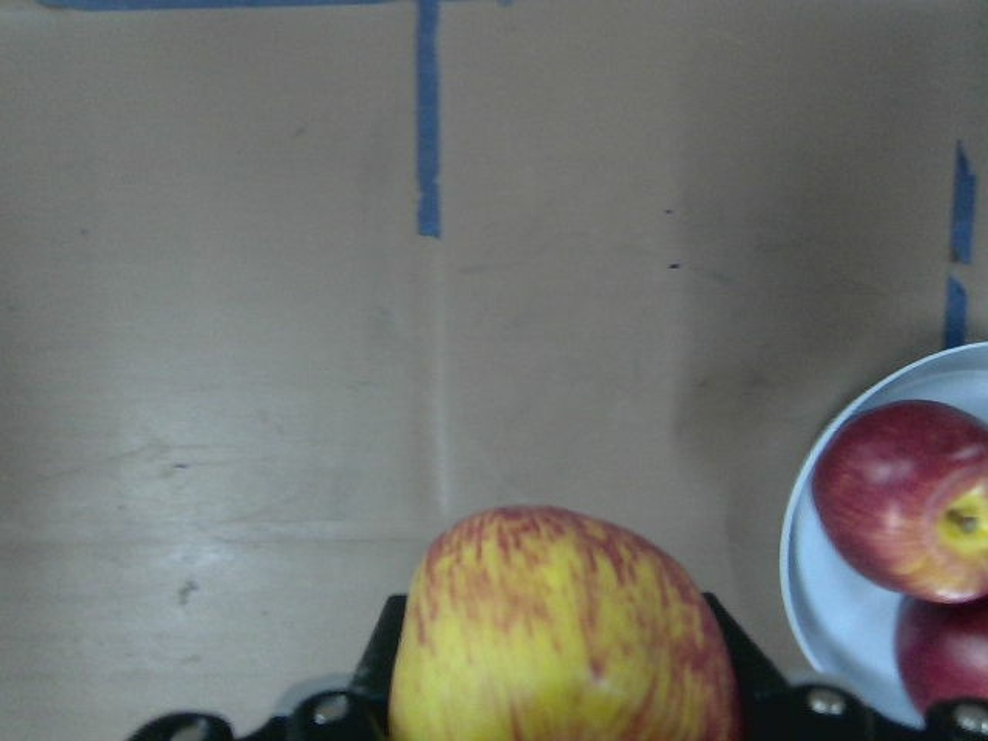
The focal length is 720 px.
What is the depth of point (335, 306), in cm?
32.1
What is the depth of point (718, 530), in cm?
33.4
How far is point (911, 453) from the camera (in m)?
0.265
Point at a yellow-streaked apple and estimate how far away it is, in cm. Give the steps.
Position in the image: (553, 625)
Edge pixels: (405, 622), (715, 622)
Apparent span = 715 − 405 = 310 px
Real span ≈ 5.5 cm
Depth = focal length × real span ÷ apparent span = 720 × 5.5 ÷ 310 = 12.8 cm
